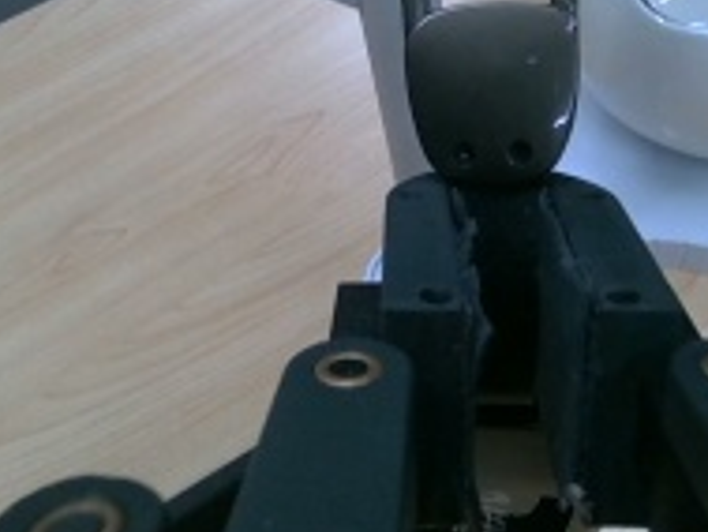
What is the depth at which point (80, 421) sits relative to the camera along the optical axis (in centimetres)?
29.0

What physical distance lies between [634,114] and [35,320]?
0.234m

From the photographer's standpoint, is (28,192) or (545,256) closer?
(545,256)

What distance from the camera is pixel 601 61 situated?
26.5 cm

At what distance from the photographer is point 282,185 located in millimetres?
341

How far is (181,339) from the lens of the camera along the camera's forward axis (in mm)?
303

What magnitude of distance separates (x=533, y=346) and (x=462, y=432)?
22mm

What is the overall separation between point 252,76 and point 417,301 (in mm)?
325

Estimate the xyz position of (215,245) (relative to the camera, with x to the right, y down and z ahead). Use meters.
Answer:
(-0.054, -0.009, 0.327)

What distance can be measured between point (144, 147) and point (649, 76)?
22.3 centimetres

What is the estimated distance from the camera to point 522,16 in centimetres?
9.7

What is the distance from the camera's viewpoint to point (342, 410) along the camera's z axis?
6.9 centimetres

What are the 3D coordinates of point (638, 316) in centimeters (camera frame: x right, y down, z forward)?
(2.8, 0.5, 7.7)

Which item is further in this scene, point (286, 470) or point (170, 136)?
point (170, 136)

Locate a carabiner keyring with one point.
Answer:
(488, 9)

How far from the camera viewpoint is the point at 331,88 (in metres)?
0.373

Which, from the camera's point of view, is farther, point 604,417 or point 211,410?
point 211,410

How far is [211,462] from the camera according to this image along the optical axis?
0.272m
